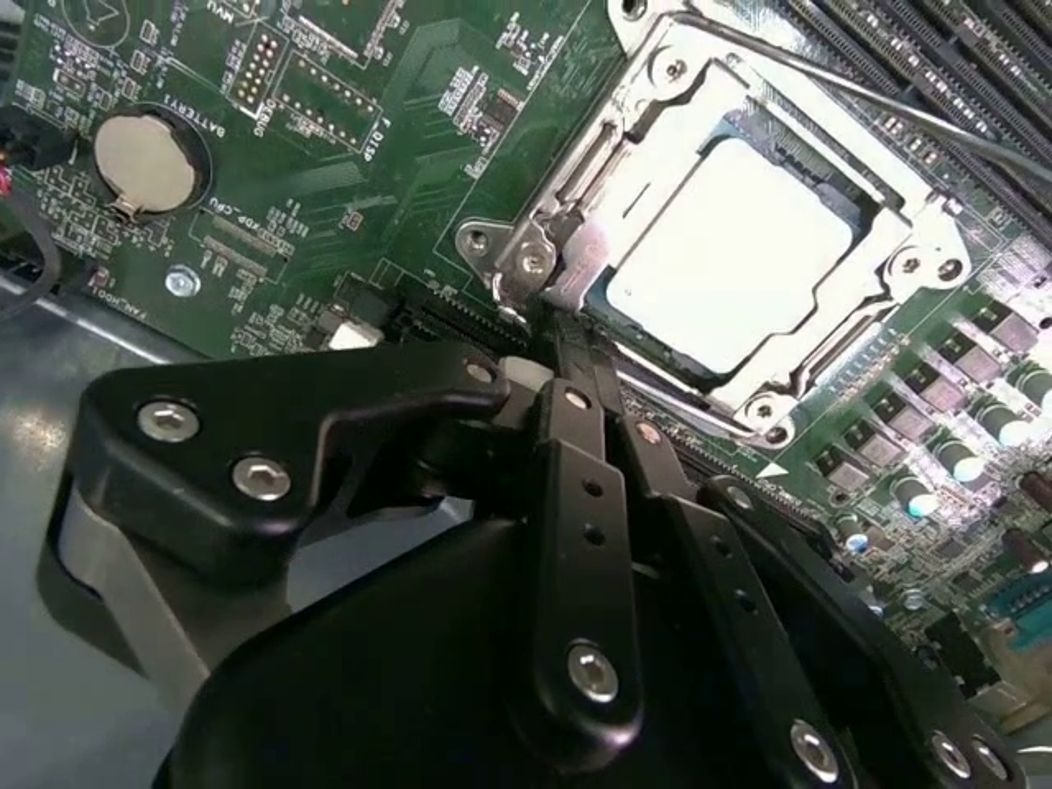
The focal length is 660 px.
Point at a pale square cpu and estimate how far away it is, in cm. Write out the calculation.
Pixel: (732, 247)
Endpoints: (671, 345), (796, 180)
Size in the image = √((796 - 671)² + (345 - 180)²) = 207 px
True size ≈ 4.3 cm
Depth = focal length × true size / size in the image = 660 × 4.3 / 207 = 13.7 cm
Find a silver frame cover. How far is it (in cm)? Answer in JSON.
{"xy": [567, 265], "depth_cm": 14.2}
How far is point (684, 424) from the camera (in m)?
0.172
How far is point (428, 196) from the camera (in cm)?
14.2
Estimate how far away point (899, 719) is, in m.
0.080
